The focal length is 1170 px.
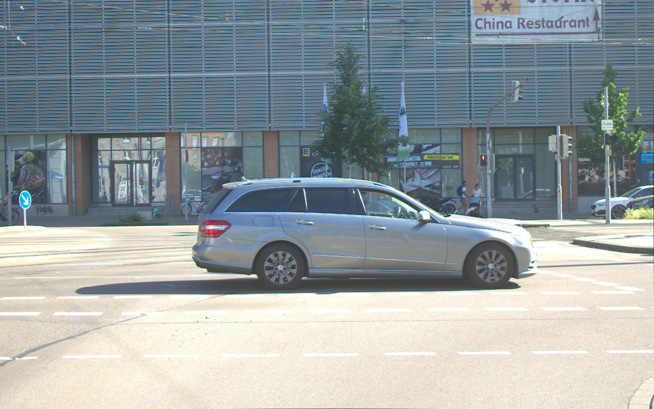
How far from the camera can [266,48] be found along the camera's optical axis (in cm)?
6267

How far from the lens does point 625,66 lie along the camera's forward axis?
61874 millimetres

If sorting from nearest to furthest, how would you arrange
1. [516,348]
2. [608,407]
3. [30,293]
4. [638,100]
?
1. [608,407]
2. [516,348]
3. [30,293]
4. [638,100]

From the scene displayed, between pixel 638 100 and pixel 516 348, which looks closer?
pixel 516 348

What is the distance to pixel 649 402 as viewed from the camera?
842 centimetres

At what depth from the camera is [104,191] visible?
65.7 meters

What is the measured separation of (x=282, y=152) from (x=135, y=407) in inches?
2182

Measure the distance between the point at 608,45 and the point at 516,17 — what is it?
5.08 m

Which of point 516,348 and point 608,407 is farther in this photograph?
point 516,348

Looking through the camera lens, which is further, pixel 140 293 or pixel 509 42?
pixel 509 42

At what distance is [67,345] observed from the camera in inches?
426

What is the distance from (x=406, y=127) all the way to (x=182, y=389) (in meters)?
54.6

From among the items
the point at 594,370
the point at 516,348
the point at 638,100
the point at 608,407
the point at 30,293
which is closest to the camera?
the point at 608,407

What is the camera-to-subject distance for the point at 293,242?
1560cm

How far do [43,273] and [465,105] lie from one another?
1797 inches

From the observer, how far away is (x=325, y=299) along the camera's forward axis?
1466 cm

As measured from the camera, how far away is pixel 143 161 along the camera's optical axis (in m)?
65.6

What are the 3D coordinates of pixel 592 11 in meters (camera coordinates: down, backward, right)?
(-9.94, -61.84, 14.16)

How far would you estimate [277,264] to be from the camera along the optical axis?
51.1ft

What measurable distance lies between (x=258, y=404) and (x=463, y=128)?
5566 cm

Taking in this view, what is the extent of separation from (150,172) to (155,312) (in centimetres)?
5303

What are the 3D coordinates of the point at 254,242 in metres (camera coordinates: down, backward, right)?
(0.57, -15.71, -0.94)

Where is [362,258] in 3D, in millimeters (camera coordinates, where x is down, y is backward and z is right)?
(770, -15693, 501)
